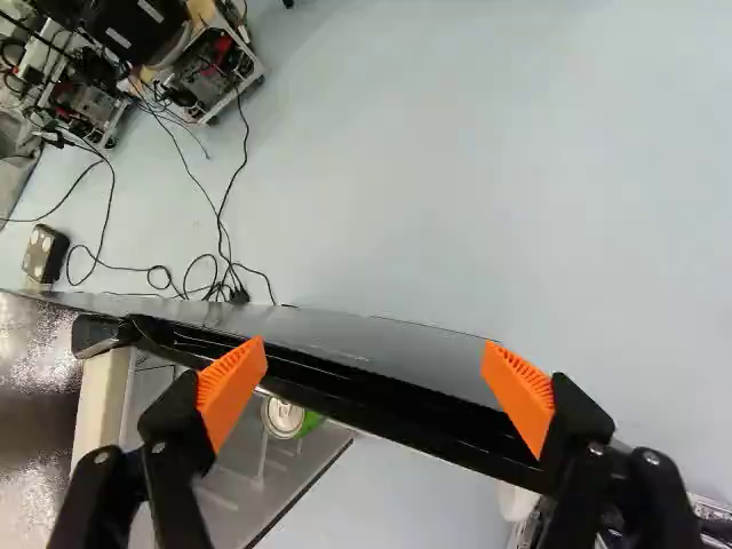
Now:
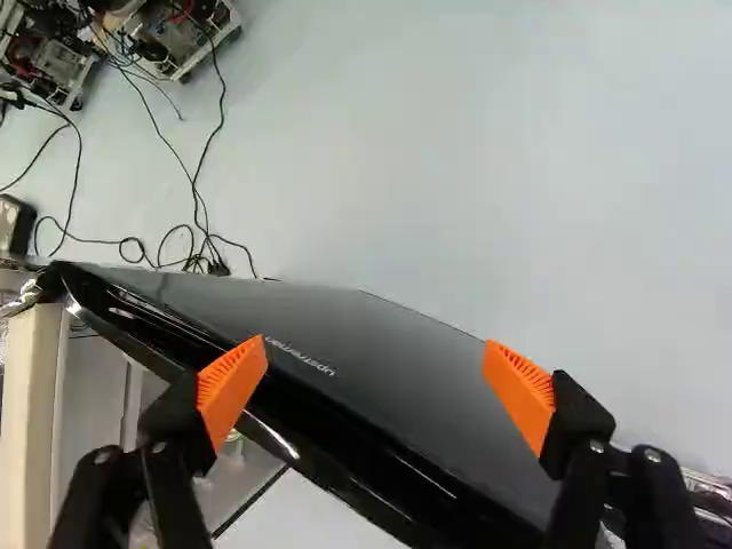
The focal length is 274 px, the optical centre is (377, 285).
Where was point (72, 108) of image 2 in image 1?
[107, 145]
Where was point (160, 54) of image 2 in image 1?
[190, 101]
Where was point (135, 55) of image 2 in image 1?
[166, 101]
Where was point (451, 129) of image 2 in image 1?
[457, 166]
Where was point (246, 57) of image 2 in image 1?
[268, 103]
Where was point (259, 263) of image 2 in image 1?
[277, 290]
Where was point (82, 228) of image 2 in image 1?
[113, 256]
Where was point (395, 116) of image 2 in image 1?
[404, 154]
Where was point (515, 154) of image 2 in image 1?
[518, 189]
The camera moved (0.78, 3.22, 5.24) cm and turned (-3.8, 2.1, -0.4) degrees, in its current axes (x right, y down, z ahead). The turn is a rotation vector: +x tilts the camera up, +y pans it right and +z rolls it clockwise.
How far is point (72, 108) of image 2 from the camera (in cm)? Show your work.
Match in image 1: (107, 145)
Lens distortion: too large to triangulate
Depth ≈ 156.8 cm
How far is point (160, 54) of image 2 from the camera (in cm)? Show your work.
Match in image 1: (190, 101)
Lens distortion: too large to triangulate
Depth ≈ 117.8 cm
